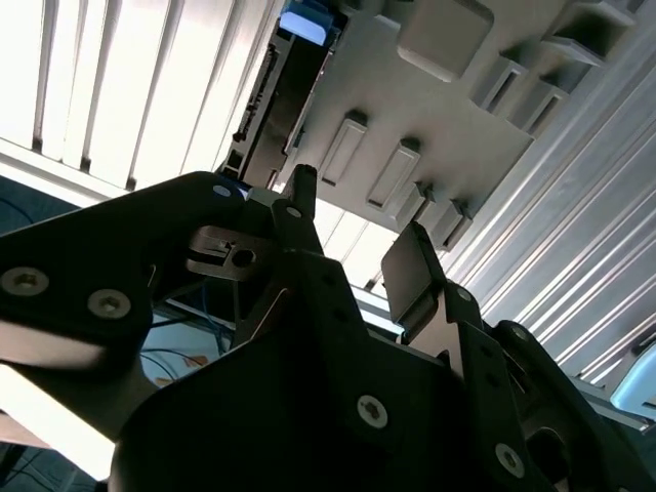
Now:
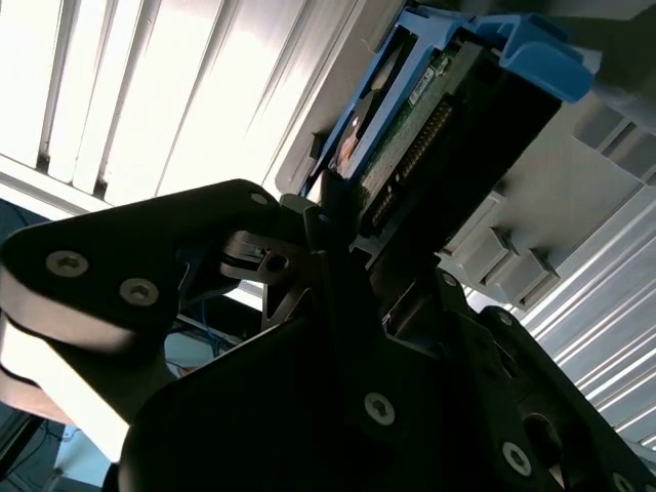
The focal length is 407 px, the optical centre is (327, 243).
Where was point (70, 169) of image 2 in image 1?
[59, 149]
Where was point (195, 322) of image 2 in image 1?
[195, 310]
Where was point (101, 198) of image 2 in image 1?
[87, 172]
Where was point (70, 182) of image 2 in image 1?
[60, 160]
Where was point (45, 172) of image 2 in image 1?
[39, 152]
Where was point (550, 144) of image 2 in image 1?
[451, 106]
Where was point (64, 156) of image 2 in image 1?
[54, 138]
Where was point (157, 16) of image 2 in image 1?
[121, 17]
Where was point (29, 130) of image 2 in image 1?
[23, 117]
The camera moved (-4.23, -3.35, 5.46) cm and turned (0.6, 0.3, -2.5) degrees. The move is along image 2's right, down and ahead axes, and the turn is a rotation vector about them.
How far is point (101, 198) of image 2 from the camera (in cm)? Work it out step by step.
Same point in image 1: (87, 172)
Lens distortion: small
Without the rotation = (87, 172) rotated by (-0.6, -0.3, 2.5) degrees = (88, 166)
Shift in y = 166 - 198 = -32 px
Pixels from centre = 166 - 243 = -77 px
Depth = (focal length × move down - pixels from centre × move ahead) / shift = (407 × (-3.35) - (-77) × 5.46) / (-32) = (-1363.45 - (-420.42)) / (-32) = -943.03 / (-32) = 29.5 cm
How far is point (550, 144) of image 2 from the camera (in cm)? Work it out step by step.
Same point in image 1: (451, 106)
Lens distortion: small
Without the rotation = (451, 106) rotated by (-0.6, -0.3, 2.5) degrees = (454, 116)
Shift in x = 454 - 550 = -96 px
Pixels from centre = 454 - 327 = 127 px
Depth = (focal length × move right - pixels from centre × move ahead) / shift = (407 × (-4.23) - 127 × 5.46) / (-96) = (-1721.61 - 693.42) / (-96) = -2415.03 / (-96) = 25.2 cm
